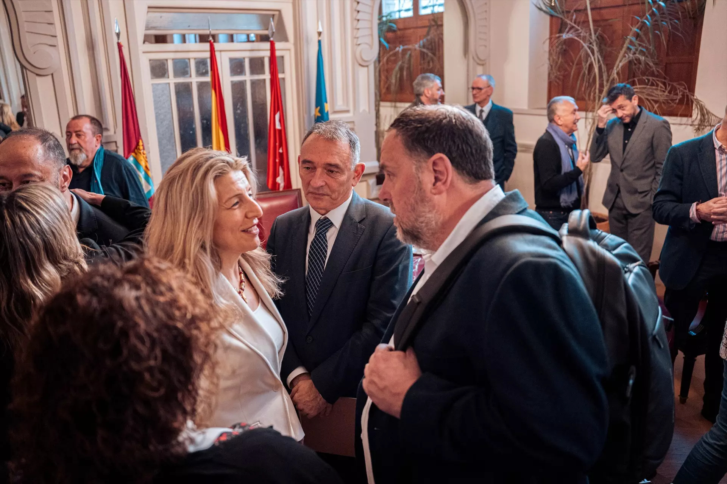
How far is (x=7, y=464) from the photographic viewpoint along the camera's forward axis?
127 cm

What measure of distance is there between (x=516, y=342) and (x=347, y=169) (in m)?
1.17

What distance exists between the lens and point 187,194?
62.7 inches

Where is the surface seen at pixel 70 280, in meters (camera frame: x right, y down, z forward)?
(-0.47, 0.06, 0.90)

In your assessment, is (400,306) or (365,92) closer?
(400,306)

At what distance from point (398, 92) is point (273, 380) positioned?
26.5ft

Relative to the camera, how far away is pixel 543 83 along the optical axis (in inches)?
258

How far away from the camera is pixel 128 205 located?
239 cm

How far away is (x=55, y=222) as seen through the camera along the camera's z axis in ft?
4.74

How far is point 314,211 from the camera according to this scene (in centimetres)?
209

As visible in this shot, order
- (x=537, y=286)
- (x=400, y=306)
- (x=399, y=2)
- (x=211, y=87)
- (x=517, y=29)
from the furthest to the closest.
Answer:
(x=399, y=2) > (x=517, y=29) > (x=211, y=87) > (x=400, y=306) > (x=537, y=286)

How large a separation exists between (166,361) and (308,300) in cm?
116

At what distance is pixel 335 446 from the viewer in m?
2.03

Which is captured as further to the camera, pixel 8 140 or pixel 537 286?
pixel 8 140

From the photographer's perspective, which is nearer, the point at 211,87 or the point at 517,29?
the point at 211,87

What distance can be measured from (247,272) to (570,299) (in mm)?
1061

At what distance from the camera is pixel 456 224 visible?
1.32 meters

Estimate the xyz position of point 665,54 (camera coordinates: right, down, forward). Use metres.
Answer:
(2.89, -1.80, 5.36)

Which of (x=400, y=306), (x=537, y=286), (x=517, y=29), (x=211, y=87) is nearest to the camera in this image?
(x=537, y=286)

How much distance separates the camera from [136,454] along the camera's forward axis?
82 centimetres

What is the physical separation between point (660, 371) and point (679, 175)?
2177 millimetres

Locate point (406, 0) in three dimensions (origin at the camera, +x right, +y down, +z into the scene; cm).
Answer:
(67, -374, 866)

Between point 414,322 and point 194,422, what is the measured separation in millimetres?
523
